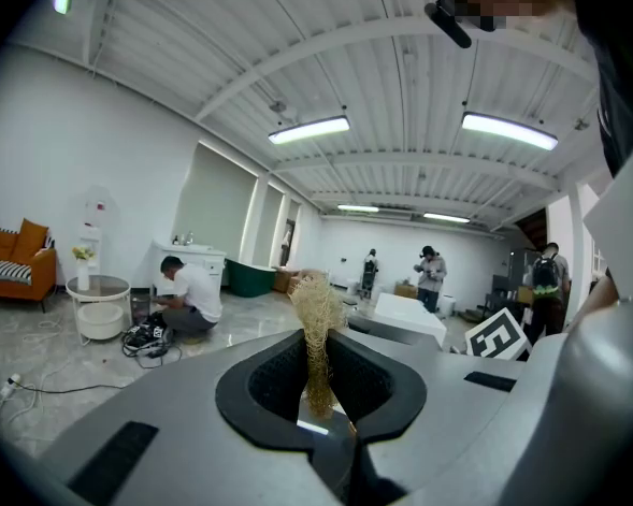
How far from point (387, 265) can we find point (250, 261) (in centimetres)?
368.3

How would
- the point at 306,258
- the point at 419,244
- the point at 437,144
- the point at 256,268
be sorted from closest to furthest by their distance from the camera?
the point at 437,144, the point at 256,268, the point at 419,244, the point at 306,258

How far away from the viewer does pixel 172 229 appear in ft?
6.480

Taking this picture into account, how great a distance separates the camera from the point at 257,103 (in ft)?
5.409

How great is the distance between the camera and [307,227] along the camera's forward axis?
16.474 ft

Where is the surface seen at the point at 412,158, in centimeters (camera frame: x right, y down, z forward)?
(148.4, -145.6, 210.0)

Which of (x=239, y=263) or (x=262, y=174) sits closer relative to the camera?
(x=239, y=263)

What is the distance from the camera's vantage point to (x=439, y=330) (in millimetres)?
1266

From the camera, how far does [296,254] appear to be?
4.824 m

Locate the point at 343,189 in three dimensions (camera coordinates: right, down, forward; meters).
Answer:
(0.726, -1.704, 4.176)

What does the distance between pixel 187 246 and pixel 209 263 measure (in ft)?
1.399

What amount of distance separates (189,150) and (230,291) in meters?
2.548

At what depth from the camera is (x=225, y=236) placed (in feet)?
9.614

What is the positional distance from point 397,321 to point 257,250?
3270 mm

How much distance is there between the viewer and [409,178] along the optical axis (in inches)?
113.47

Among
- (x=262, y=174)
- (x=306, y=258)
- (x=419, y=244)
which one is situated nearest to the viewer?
(x=262, y=174)

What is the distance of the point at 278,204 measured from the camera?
13.768 feet

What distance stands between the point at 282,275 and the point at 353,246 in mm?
2436

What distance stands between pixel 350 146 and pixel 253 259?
10.127 ft

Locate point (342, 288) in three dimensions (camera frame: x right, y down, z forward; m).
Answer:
(0.812, 1.117, 5.036)

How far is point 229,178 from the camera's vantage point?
2744mm

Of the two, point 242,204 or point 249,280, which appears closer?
point 249,280

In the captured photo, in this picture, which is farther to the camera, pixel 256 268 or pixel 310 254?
pixel 310 254
